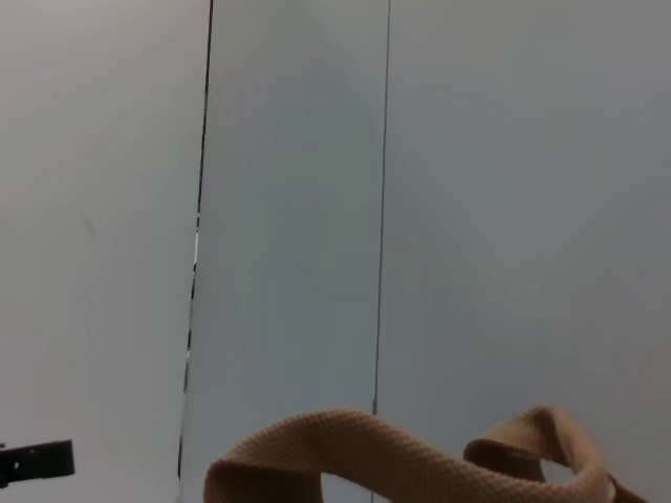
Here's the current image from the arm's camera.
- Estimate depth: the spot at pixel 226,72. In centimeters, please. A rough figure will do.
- 100 centimeters
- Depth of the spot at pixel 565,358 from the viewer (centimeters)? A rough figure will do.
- 55 centimeters
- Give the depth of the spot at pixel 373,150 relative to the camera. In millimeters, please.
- 745 millimeters
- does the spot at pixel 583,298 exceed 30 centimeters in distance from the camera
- yes
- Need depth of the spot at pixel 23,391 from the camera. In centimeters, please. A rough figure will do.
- 84 centimeters
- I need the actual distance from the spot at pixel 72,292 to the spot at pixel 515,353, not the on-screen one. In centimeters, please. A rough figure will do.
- 61 centimeters
